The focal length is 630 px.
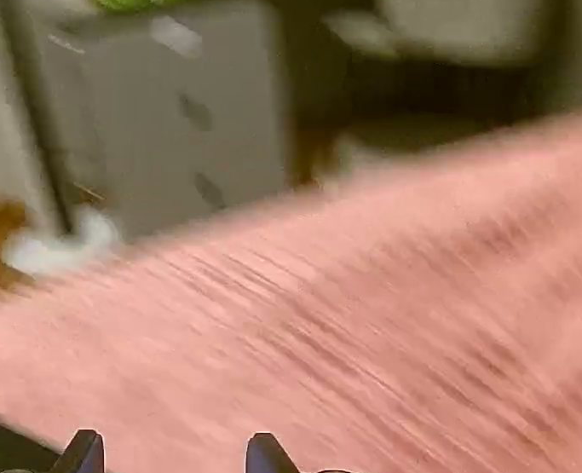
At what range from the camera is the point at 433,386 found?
0.259m

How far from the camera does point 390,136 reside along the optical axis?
1.540m

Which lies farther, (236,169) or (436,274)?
(236,169)

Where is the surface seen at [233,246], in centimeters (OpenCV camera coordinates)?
(-3.4, 0.6, 37.0)

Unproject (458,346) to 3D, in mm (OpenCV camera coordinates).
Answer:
(77, 48, 279)

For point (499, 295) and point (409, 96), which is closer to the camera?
point (499, 295)

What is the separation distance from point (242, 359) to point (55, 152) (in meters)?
1.228

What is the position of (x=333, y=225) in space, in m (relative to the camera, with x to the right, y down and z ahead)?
(0.025, -0.007, 0.374)

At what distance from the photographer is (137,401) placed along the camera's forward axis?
0.878 ft

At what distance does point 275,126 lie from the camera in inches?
53.51

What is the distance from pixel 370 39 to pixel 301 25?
0.157 metres

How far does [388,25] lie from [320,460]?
3.832ft

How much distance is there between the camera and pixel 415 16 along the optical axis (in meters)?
1.192

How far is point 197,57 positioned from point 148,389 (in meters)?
1.039

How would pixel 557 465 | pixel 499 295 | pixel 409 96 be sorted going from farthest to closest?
pixel 409 96 → pixel 499 295 → pixel 557 465

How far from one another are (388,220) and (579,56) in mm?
1250

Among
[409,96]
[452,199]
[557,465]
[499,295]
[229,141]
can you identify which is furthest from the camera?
[409,96]

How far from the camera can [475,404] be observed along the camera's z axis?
249 millimetres

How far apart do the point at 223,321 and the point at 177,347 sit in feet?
0.088

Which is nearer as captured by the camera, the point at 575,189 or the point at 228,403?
the point at 228,403

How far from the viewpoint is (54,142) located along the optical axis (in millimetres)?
1363

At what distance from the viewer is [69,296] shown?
1.133ft

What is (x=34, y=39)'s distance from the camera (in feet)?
4.118
